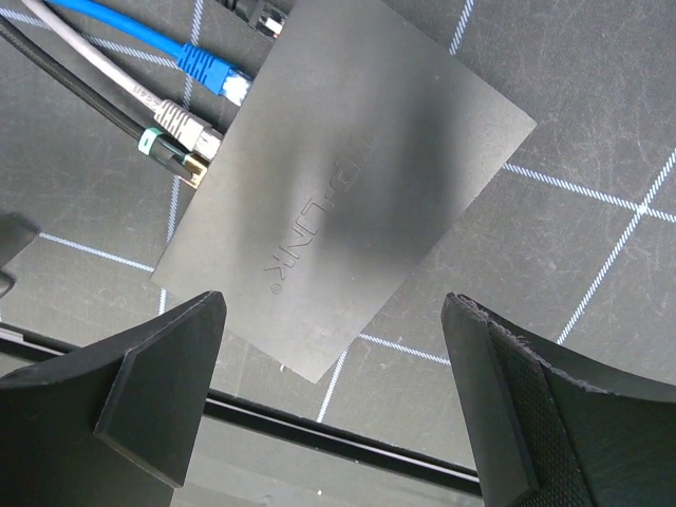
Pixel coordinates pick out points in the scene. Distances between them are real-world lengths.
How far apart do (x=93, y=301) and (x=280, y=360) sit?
123mm

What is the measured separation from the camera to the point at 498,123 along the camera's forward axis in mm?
154

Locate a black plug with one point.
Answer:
(259, 12)

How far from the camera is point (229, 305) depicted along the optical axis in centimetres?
20.1

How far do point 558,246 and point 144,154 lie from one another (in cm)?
20.6

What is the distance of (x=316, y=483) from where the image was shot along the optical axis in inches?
10.83

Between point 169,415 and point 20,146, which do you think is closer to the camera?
point 169,415

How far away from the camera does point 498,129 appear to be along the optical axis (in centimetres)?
15.5

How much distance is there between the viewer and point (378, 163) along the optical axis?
0.544ft

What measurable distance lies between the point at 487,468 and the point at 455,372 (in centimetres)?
3.4

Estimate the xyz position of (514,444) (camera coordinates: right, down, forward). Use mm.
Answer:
(39, 42, 91)

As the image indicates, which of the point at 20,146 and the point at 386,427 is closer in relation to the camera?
the point at 20,146

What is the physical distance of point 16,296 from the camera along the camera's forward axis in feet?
0.818

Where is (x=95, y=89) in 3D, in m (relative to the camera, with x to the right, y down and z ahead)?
(-0.116, -0.078, 0.194)

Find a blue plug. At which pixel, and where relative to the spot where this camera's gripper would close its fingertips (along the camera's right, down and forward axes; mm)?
(211, 69), offset (-50, -94, 20)

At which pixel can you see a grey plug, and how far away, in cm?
(185, 132), 18.1 cm

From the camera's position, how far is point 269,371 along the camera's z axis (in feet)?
0.808

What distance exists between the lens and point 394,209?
17.2 cm

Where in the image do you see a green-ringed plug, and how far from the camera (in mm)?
(168,154), 184 mm

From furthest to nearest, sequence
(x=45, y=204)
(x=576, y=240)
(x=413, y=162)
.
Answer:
(x=45, y=204)
(x=576, y=240)
(x=413, y=162)

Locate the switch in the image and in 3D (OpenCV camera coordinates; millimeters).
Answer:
(349,190), at (4, -26, 172)

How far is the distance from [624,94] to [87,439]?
0.210 meters
